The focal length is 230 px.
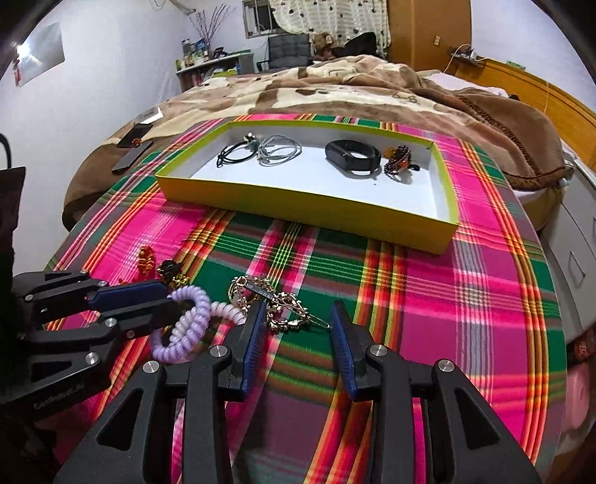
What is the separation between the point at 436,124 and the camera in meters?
0.482

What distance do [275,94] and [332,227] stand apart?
2.465 ft

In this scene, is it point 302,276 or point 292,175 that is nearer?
point 302,276

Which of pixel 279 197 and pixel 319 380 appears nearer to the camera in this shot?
pixel 319 380

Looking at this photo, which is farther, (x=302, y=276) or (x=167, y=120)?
(x=167, y=120)

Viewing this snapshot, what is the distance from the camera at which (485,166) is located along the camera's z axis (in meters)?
0.241

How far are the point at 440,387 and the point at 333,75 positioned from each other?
1332mm

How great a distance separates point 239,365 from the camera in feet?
0.240

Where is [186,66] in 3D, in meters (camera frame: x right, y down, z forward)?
(-1.170, -1.948, 1.637)

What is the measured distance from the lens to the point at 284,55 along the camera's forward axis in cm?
175.3

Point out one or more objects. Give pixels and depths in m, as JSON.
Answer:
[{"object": "bed", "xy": [335, 86], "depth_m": 0.785}]

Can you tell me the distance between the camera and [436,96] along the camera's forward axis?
0.681 metres

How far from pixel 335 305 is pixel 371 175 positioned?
15.8 centimetres

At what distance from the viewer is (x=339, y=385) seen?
0.105m

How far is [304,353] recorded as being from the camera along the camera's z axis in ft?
0.387

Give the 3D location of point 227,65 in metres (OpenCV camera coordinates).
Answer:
(-0.714, -1.908, 1.718)

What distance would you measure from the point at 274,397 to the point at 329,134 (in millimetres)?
275

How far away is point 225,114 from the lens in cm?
59.9
